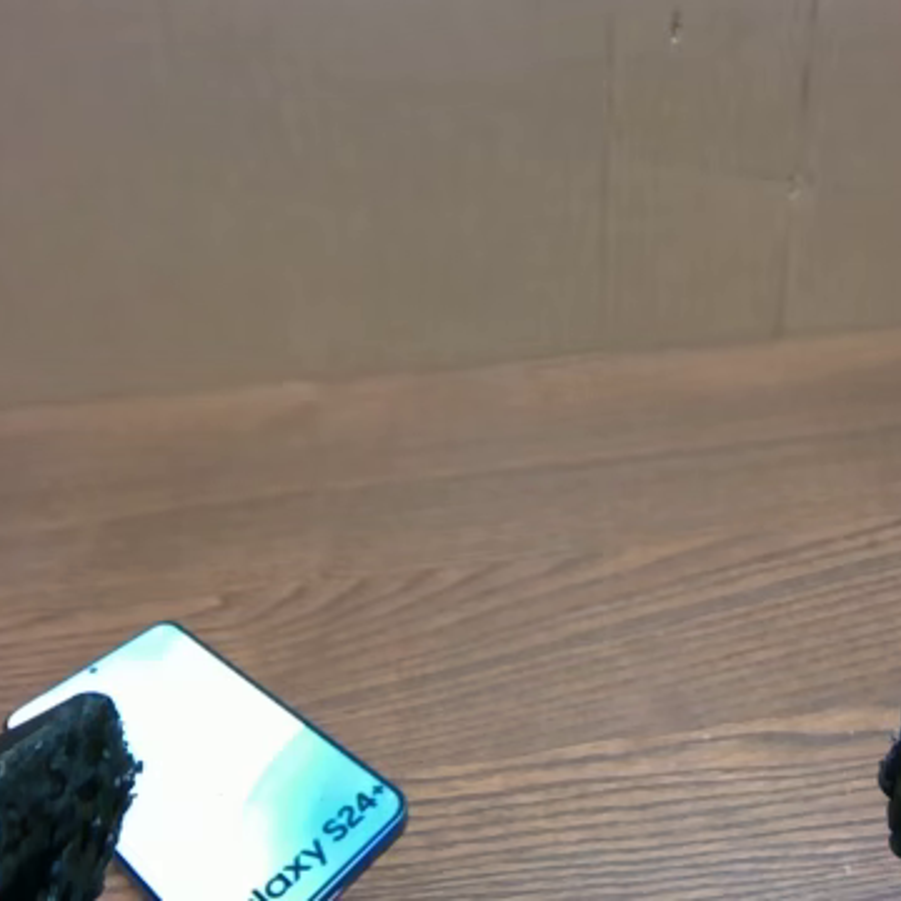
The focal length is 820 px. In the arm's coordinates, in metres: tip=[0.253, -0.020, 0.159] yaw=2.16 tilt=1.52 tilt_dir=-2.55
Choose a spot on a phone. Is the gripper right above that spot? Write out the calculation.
Phone: at (264, 817)
Going straight down, the gripper lands: below the picture
Gap right in the picture ≈ -0.090 m
Gap up in the picture ≈ 0.110 m
Picture right, in the arm's axes = (cos(yaw), sin(yaw)) = (cos(2.16), sin(2.16)) = (-0.556, 0.831)
Picture up, in the arm's axes = (-sin(yaw), cos(yaw)) = (-0.831, -0.556)
Move = gap right · picture right + gap up · picture up = -0.090 · (-0.556, 0.831) + 0.110 · (-0.831, -0.556) = (-0.041, -0.136) m
Target = tip + move = (0.253, -0.020) + (-0.041, -0.136) = (0.212, -0.156) m
Distance to move = √((-0.041)² + (-0.136)²) = 0.142 m
Lined up (within 0.02 m)? 0.142 ≥ 0.02, so no
